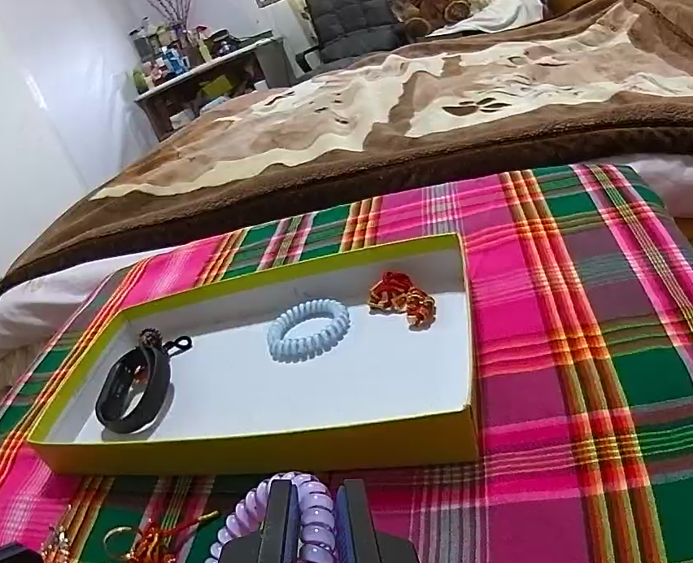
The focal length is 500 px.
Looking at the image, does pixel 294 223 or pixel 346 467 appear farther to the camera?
pixel 294 223

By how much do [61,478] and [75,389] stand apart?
70 millimetres

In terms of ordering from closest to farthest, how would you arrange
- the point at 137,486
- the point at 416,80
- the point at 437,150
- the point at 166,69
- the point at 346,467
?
1. the point at 346,467
2. the point at 137,486
3. the point at 437,150
4. the point at 416,80
5. the point at 166,69

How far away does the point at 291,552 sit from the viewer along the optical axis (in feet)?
0.269

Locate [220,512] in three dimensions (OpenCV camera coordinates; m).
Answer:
(-0.060, 0.110, 0.217)

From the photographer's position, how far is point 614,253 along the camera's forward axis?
29.0 centimetres

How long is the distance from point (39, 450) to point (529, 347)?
11.82 inches

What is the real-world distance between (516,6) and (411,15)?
0.513 m

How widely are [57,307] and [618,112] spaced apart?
82.2 centimetres

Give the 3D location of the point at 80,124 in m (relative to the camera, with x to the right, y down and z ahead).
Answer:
(-1.155, -0.748, 1.941)

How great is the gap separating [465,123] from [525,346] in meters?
0.664

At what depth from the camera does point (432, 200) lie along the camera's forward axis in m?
0.428

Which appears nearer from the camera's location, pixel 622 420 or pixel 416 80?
pixel 622 420

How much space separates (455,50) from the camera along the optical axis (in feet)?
5.199

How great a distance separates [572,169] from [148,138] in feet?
8.047

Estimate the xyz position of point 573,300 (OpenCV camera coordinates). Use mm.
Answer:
(130, 7, 267)

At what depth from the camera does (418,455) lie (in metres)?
0.203

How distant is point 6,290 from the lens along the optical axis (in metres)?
0.785

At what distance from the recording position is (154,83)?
239.9cm

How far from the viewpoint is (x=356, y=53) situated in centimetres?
229.8

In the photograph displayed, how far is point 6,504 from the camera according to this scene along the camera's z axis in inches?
10.45

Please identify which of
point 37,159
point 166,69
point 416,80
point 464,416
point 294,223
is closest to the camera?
point 464,416

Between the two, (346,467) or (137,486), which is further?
(137,486)
